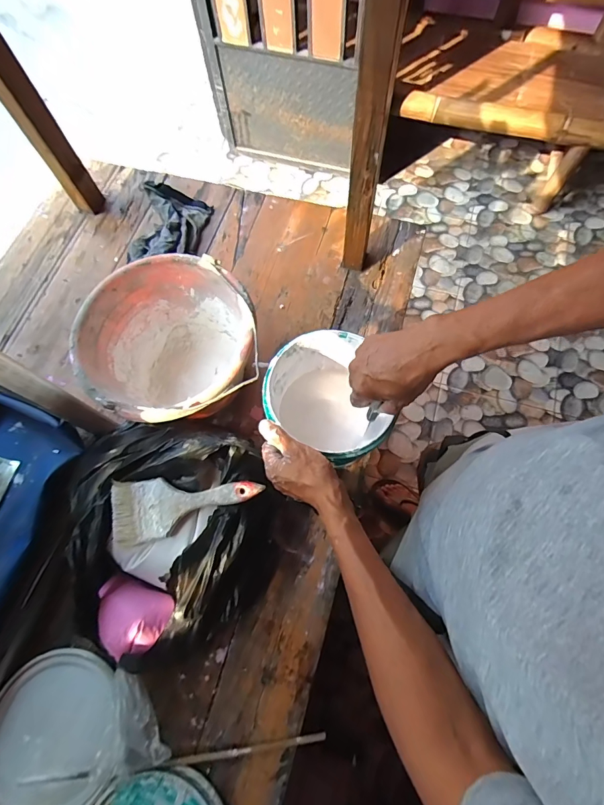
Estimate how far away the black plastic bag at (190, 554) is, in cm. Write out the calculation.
Opposite edges: (172, 423), (172, 658)
Actual size ≈ 31.2 cm
Size in pixels = 658 - 423 = 235 px
Focal length ≈ 380 px
Depth = focal length · actual size / size in pixels = 380 · 31.2 / 235 = 50.5 cm
